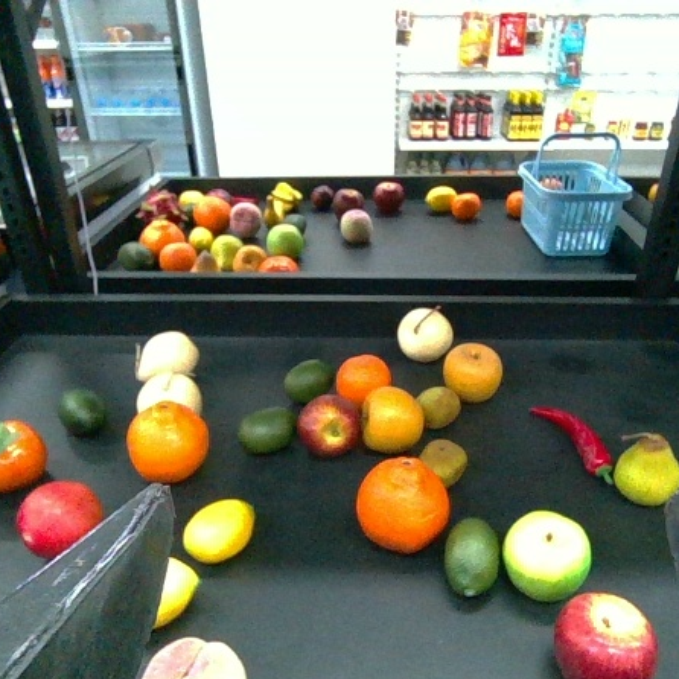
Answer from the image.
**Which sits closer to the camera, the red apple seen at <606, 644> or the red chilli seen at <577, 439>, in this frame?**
The red apple is closer.

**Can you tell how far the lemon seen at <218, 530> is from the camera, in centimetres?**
Its depth is about 62.0 centimetres.

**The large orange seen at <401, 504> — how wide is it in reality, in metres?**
That'd be about 0.100 metres.

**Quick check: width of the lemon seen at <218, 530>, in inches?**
Close to 3.1 inches.

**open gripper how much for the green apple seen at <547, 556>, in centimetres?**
8.3 centimetres, roughly.

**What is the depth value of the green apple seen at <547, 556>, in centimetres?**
58.0 centimetres or so.

